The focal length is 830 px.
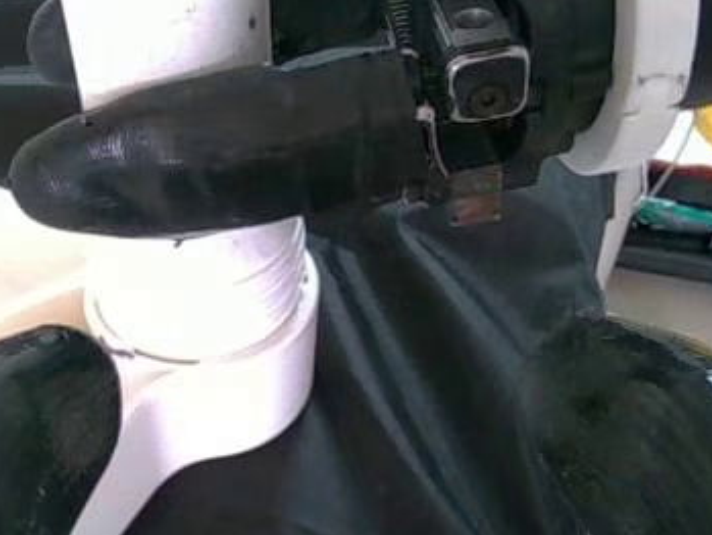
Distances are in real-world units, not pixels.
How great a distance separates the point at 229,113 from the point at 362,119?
0.020 meters

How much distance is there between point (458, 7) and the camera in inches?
4.93

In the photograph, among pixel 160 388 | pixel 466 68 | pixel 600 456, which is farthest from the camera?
pixel 160 388

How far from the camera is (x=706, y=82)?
0.480 ft

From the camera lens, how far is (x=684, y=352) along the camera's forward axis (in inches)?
3.26

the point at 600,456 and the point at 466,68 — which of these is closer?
the point at 600,456

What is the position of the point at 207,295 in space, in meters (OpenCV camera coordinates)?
(-0.035, 0.007, 0.194)

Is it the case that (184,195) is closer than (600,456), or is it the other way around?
(600,456)

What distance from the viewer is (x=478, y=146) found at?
137mm

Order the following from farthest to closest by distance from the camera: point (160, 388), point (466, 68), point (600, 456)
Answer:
point (160, 388)
point (466, 68)
point (600, 456)

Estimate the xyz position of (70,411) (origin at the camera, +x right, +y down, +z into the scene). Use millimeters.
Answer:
(-30, 15, 83)

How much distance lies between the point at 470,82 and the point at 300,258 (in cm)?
10.1

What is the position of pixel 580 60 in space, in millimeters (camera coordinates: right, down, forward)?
(34, -32, 134)

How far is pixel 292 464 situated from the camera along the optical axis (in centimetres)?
23.2

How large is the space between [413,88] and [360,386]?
137 millimetres

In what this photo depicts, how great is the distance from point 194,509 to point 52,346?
0.475ft

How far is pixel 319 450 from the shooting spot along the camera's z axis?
0.236 metres

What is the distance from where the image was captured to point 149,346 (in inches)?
8.09

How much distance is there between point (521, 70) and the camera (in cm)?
12.4

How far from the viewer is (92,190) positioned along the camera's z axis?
13.3 cm

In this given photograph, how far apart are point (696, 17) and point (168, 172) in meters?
0.082
